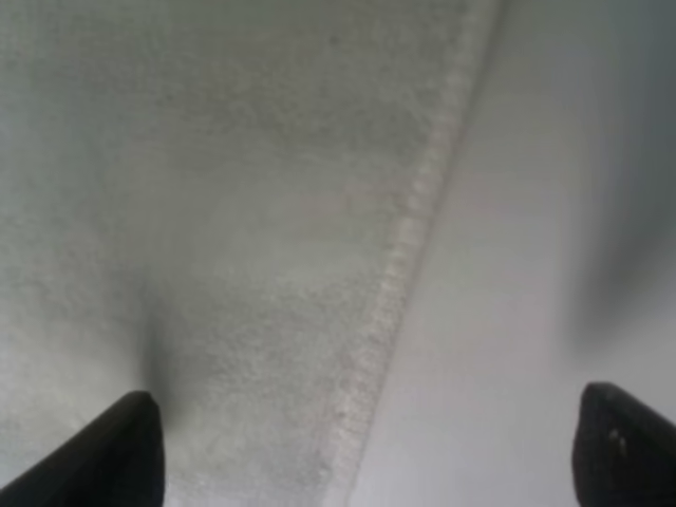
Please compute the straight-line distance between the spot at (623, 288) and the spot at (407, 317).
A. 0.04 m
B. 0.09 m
A.
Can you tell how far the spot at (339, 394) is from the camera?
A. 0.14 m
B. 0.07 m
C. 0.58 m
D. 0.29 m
A.
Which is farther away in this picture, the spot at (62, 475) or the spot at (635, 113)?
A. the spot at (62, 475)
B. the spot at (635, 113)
B.
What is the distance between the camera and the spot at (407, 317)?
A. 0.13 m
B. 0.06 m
A.
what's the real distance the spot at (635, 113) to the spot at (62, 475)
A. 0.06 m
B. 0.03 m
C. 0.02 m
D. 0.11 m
D.
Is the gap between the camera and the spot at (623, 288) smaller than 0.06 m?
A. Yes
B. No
B.
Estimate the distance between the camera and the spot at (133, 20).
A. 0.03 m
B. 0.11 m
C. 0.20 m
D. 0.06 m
B.
